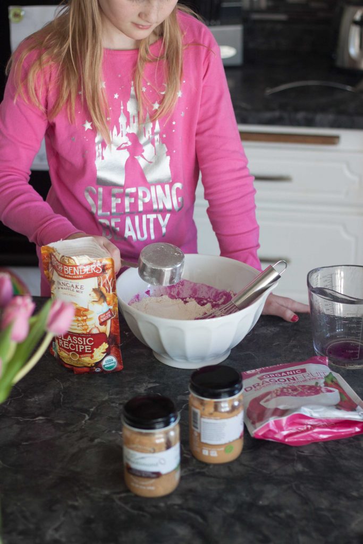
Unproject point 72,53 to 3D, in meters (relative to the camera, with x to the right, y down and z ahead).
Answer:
(-0.20, -0.40, 1.16)

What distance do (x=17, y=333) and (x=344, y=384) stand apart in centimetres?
50

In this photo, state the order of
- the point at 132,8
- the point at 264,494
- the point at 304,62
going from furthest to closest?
the point at 304,62 → the point at 132,8 → the point at 264,494

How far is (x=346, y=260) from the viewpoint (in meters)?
2.06

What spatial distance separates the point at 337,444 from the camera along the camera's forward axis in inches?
31.0

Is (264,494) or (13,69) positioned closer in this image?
(264,494)

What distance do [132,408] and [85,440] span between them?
0.14m

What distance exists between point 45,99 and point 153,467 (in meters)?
0.76

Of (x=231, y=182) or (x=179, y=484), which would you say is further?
(x=231, y=182)

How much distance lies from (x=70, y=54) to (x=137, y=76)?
0.13m

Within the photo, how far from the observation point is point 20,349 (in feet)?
1.98

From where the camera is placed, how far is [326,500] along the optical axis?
70 cm

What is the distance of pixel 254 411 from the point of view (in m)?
0.82

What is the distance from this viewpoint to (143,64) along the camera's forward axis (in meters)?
1.21

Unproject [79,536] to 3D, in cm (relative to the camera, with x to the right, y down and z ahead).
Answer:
(-10, 27, 65)

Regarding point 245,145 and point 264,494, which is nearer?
point 264,494

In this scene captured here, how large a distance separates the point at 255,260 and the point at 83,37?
0.54 metres

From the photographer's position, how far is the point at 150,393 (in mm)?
887

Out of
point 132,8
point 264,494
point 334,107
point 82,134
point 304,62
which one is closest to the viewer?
point 264,494

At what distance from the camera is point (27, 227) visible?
3.78 ft

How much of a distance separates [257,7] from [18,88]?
163cm

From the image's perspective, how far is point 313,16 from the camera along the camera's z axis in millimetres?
2477

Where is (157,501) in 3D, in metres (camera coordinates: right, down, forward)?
(-0.03, 0.25, 0.70)
